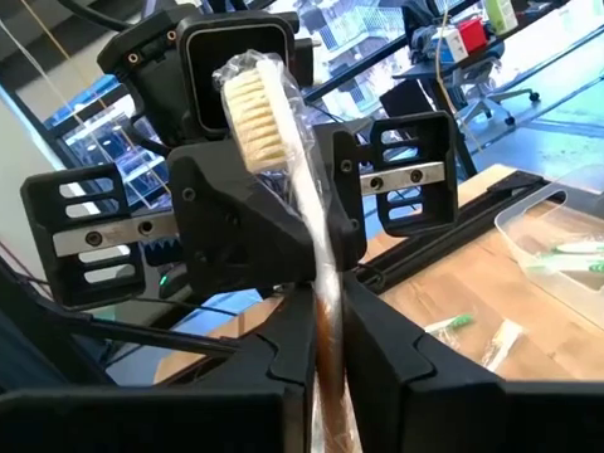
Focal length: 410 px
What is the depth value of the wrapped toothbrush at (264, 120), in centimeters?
approx. 10.3 centimeters
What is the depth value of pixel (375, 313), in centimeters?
approx. 8.3 centimeters
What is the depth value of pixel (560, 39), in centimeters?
approx. 344.2 centimeters
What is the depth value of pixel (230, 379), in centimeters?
approx. 5.8 centimeters
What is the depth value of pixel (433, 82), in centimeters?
approx. 227.8 centimeters
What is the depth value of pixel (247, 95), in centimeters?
approx. 10.4 centimeters
